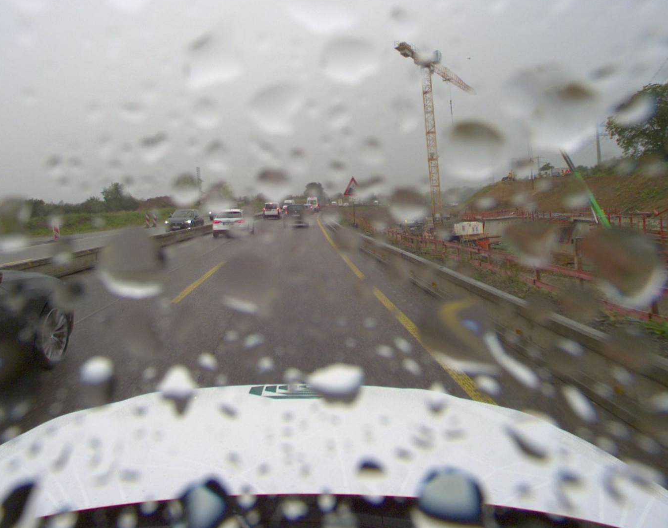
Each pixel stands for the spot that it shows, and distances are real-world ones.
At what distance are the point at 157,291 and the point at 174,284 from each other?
0.73 m

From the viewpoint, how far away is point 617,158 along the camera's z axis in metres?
76.2

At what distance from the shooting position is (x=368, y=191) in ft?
88.4

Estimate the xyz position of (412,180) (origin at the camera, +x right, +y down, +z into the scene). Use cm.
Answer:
(409, -458, 2656)

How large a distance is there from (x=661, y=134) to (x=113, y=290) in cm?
9433

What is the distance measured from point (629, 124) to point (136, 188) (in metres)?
81.7

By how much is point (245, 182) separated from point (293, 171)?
1029cm

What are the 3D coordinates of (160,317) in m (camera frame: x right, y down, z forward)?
(-2.51, 0.75, 6.67)

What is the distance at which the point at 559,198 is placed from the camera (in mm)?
79650

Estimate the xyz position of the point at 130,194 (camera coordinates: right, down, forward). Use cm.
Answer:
(-1781, -577, 3907)

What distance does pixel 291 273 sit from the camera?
1079cm

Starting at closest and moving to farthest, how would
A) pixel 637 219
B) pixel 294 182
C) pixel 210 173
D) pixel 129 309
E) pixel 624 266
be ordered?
1. pixel 129 309
2. pixel 210 173
3. pixel 294 182
4. pixel 624 266
5. pixel 637 219

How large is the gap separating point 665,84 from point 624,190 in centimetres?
3060

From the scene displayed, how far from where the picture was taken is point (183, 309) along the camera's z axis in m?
6.95

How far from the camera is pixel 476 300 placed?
6.43m

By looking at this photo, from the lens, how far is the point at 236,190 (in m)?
22.3

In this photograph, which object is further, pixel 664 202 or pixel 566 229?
pixel 566 229

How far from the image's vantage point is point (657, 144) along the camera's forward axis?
84.2 m

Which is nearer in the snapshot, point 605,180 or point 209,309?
point 209,309

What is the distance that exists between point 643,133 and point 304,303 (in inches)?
3642

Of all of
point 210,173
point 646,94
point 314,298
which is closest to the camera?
point 314,298

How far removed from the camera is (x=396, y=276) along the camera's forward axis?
36.6 feet

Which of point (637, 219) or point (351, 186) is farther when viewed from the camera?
point (637, 219)
